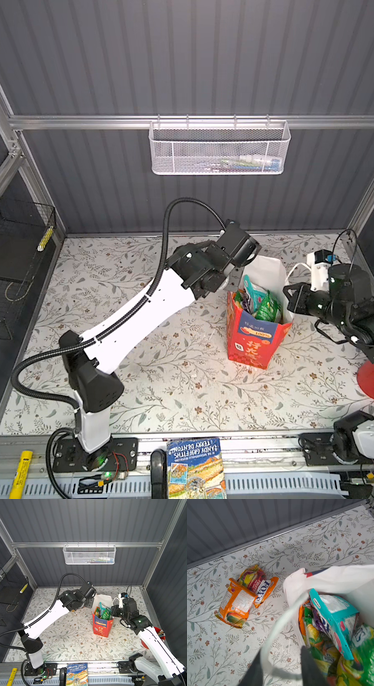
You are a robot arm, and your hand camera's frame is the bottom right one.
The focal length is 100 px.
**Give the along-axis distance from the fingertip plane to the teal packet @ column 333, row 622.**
Roughly 9.5cm.

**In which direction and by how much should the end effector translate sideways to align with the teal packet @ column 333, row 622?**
Maybe 10.1cm right.

